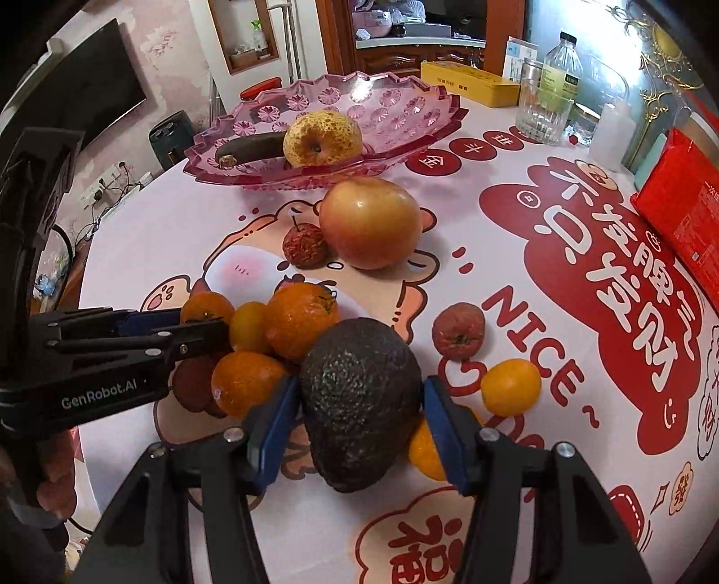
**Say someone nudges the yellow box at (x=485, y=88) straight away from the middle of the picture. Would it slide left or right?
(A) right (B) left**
A

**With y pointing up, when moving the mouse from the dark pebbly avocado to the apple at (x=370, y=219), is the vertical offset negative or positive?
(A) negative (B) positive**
B

